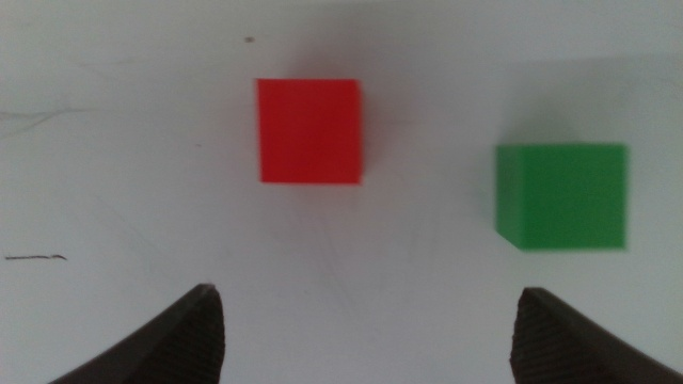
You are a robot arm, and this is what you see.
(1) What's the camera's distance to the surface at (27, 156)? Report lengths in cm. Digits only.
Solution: 28.8
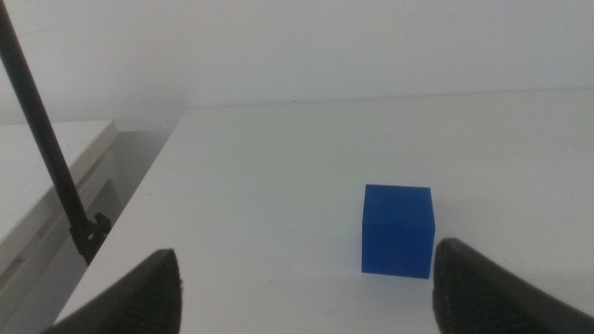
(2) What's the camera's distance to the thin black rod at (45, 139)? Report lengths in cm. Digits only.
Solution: 41.4
